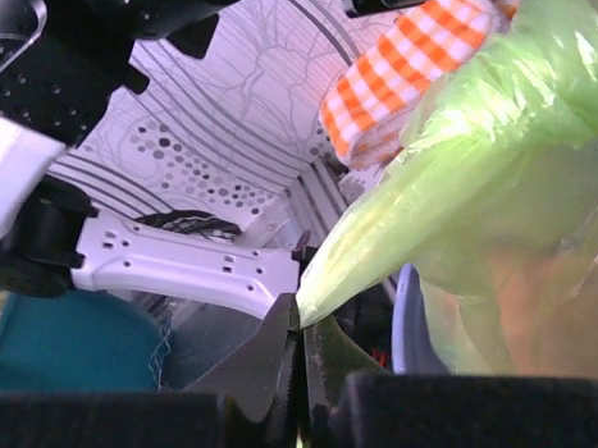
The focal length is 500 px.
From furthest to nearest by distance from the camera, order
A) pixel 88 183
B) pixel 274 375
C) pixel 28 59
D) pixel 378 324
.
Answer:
pixel 88 183, pixel 378 324, pixel 28 59, pixel 274 375

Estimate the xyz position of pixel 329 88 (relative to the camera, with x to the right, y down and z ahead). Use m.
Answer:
(0.046, -0.200, 0.747)

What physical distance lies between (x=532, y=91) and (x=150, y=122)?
2.161 ft

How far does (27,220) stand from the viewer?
1.370ft

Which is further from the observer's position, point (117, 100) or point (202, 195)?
point (202, 195)

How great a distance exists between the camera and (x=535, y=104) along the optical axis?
0.318 feet

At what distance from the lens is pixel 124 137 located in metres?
0.697

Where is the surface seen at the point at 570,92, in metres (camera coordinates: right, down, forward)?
(0.052, -0.025, 0.095)

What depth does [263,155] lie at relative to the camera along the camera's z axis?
78.6 centimetres

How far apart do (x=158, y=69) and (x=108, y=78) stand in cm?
42.1

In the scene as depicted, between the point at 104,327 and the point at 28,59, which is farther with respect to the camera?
the point at 104,327

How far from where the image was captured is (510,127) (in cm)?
10.0

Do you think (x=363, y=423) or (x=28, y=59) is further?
(x=28, y=59)

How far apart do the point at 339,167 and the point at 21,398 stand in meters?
0.782

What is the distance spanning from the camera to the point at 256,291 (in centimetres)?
43.7

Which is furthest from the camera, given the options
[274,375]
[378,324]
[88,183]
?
[88,183]

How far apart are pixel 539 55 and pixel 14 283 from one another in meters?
0.444

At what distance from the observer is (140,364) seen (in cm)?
79.8

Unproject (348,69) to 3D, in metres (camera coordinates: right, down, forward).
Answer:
(0.070, -0.215, 0.702)

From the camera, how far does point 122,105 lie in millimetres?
667

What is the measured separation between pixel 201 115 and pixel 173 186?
0.125 metres

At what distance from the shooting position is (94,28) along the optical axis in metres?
0.245

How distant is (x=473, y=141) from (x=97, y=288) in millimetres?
397
